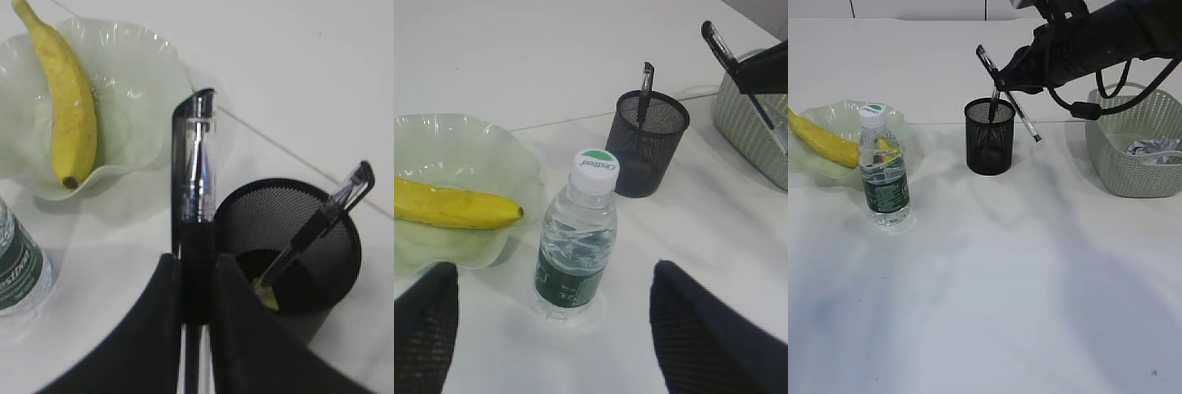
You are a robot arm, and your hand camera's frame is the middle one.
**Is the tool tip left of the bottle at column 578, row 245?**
Yes.

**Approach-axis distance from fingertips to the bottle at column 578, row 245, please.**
163 mm.

